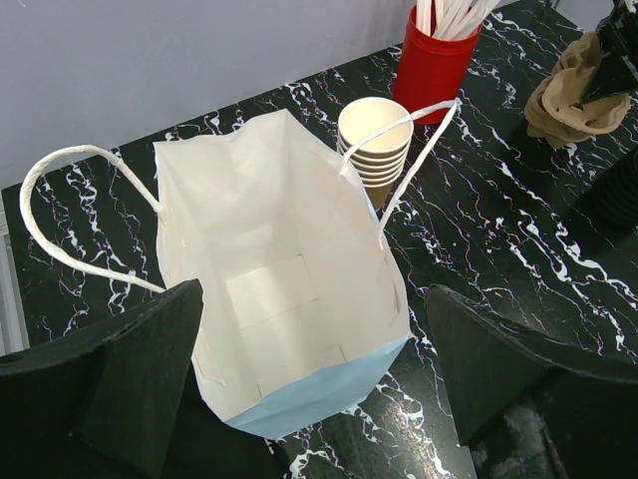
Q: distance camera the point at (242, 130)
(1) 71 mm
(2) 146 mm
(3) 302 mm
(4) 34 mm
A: (3) 302 mm
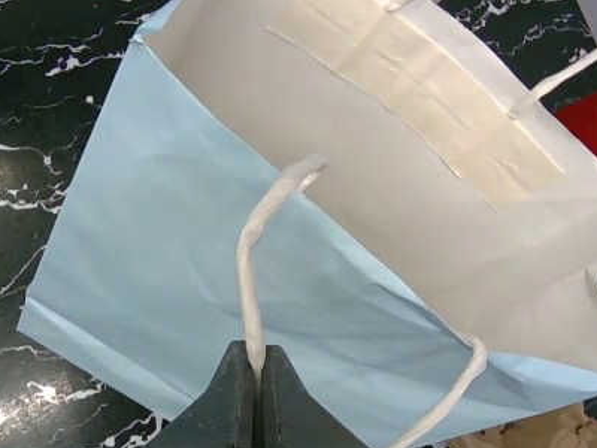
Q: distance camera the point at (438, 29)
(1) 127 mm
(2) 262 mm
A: (2) 262 mm
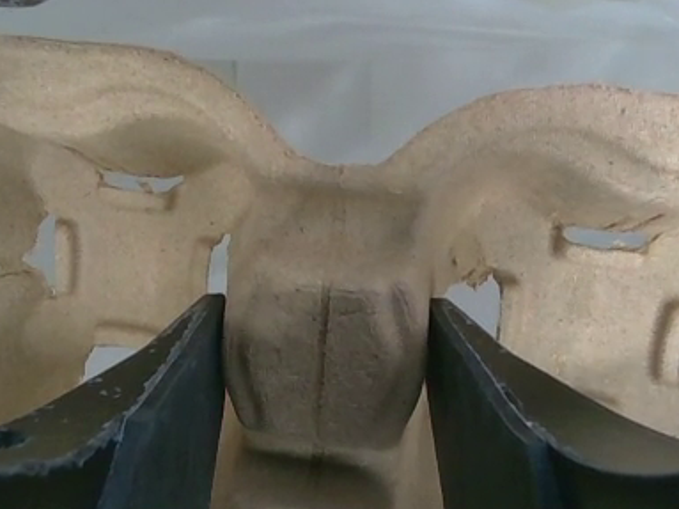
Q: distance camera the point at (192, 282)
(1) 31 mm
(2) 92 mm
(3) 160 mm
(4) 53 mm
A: (3) 160 mm
